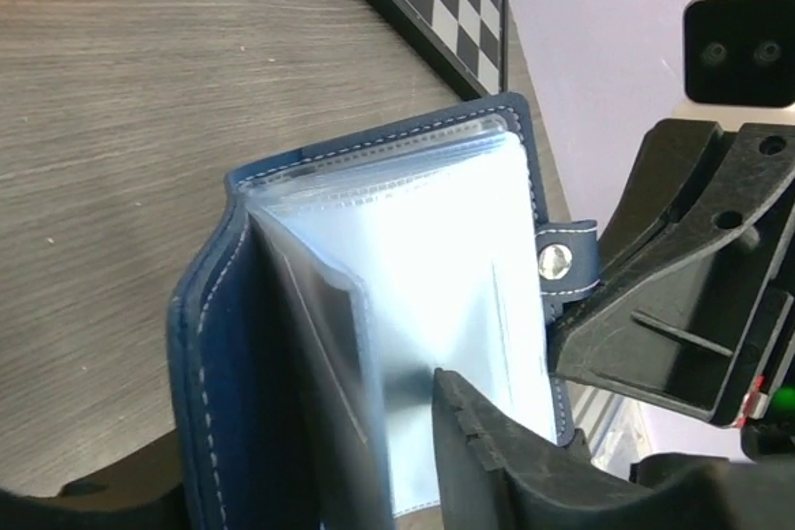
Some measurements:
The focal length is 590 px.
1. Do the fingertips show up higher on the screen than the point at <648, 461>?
yes
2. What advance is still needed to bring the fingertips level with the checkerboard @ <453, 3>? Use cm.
~43.2 cm
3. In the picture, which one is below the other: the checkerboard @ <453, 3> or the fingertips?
the fingertips
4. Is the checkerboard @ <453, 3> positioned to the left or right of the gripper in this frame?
right
